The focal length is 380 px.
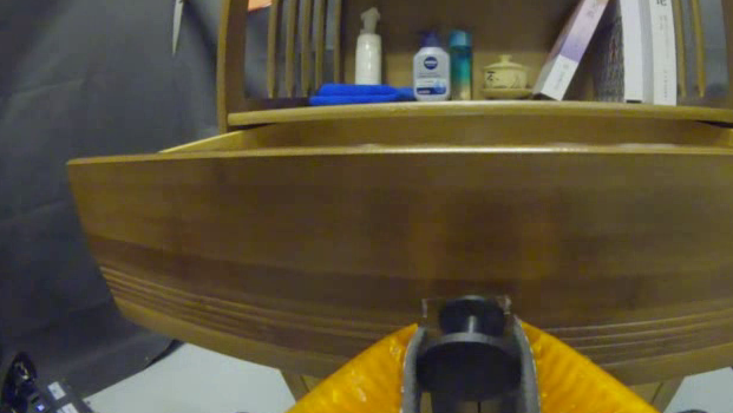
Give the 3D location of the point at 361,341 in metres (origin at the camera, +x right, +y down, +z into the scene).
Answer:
(-0.006, 0.076, 0.179)

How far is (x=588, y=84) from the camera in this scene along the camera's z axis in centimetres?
54.1

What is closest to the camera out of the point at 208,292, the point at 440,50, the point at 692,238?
the point at 692,238

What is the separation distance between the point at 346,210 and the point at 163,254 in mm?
129

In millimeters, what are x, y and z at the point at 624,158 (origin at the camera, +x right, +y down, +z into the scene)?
(101, -21, 124)

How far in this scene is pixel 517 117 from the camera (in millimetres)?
297

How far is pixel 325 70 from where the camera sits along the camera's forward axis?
2.064ft

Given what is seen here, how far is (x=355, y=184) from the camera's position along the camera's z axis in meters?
0.157

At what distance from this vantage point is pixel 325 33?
1.889ft

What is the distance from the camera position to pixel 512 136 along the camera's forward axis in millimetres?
300

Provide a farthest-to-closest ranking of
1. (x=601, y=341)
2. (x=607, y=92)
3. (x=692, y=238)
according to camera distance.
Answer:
(x=607, y=92), (x=601, y=341), (x=692, y=238)

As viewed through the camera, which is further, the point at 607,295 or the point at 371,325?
the point at 371,325

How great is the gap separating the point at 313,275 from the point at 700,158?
18.7 cm

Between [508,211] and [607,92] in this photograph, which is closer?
[508,211]

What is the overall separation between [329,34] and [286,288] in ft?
1.965

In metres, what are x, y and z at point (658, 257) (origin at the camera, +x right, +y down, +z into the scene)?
(0.127, 0.030, 0.132)

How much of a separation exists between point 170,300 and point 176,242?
0.163ft

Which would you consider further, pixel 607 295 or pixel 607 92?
pixel 607 92

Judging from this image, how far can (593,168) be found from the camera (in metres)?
0.130

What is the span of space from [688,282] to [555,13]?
24.09 inches

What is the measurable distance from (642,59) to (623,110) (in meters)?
0.223

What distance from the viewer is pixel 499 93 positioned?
1.746ft

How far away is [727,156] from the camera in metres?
0.108
